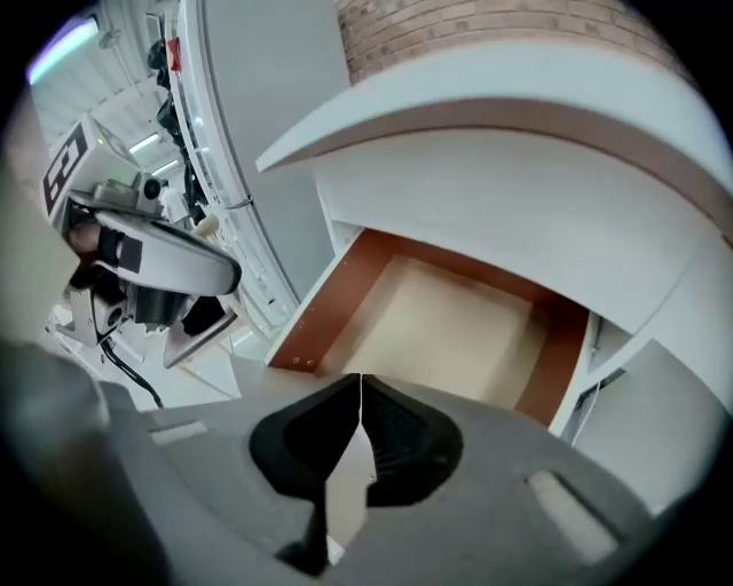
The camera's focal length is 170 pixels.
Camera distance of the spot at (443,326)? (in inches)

8.9 in.

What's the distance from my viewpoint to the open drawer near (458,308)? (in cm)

22.8 cm.

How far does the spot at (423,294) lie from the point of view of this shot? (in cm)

26.0 cm.

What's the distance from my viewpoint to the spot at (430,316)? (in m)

0.242 m.

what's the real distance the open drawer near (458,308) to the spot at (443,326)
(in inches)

1.4 in.

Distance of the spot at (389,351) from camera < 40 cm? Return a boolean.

True

